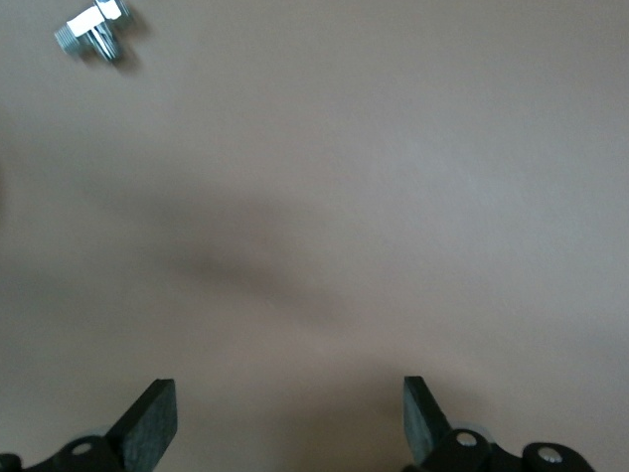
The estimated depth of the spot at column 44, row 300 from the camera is 34.5 cm.
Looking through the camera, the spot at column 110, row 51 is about 30.1 cm away.
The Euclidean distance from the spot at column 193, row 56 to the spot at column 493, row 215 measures 28.6 cm.
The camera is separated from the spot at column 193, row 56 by 31.4 cm.
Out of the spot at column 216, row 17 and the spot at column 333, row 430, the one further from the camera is the spot at column 333, row 430.
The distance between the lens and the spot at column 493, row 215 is 33.4 cm.
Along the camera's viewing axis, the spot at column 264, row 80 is 31.7 cm out.
